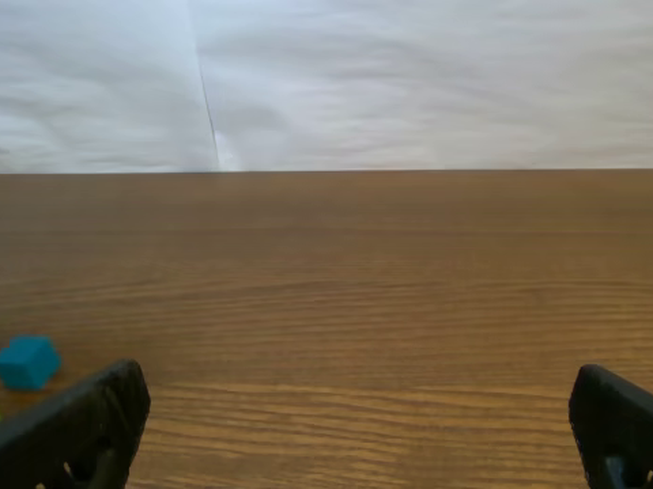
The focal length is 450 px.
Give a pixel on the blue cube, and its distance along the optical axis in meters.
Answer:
(26, 363), 0.323 meters

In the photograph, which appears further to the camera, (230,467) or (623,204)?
(623,204)

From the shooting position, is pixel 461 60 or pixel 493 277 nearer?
pixel 493 277

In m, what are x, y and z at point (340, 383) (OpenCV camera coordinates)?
(0.011, 0.099, 0.315)

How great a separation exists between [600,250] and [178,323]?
408 millimetres

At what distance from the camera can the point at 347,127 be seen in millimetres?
605

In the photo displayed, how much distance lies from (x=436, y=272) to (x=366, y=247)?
0.079 metres

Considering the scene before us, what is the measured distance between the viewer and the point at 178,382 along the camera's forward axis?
1.072 ft

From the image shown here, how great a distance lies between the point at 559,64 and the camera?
20.84 inches

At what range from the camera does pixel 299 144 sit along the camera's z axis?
62.8 centimetres

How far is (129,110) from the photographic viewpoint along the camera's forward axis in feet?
2.069

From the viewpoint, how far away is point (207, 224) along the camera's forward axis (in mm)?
527

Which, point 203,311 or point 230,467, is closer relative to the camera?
point 230,467

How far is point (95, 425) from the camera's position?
8.4 cm

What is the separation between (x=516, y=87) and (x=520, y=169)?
11.4 centimetres

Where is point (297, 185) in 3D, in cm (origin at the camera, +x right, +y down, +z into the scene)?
(-3.8, -8.0, 60.4)

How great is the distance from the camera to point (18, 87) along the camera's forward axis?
2.067ft

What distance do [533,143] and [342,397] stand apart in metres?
0.461
